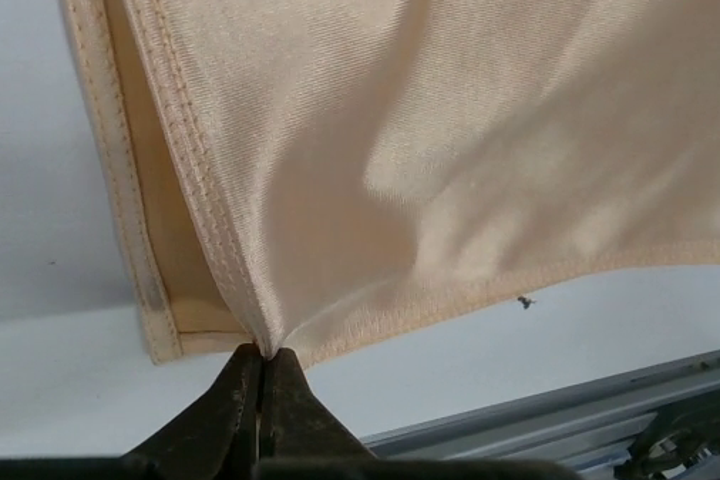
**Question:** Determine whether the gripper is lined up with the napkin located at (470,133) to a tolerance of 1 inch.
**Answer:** No.

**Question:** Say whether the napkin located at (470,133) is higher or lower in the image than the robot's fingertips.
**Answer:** Higher.

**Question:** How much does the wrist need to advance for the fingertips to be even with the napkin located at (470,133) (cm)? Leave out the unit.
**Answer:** 4.9

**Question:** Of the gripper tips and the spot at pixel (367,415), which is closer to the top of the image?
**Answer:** The gripper tips.

